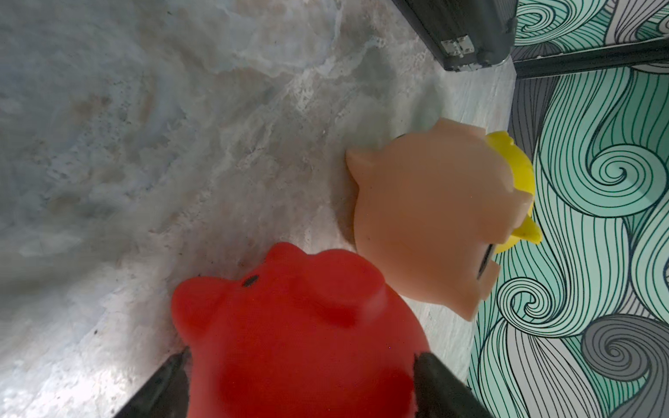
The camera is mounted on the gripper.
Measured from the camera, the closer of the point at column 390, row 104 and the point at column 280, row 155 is the point at column 280, row 155.
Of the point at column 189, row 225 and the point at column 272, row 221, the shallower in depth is the point at column 189, row 225.
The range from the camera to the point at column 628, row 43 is 0.650 meters.
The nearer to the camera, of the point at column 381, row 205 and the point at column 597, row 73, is the point at column 381, row 205.
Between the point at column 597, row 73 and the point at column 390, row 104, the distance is 0.673 meters.
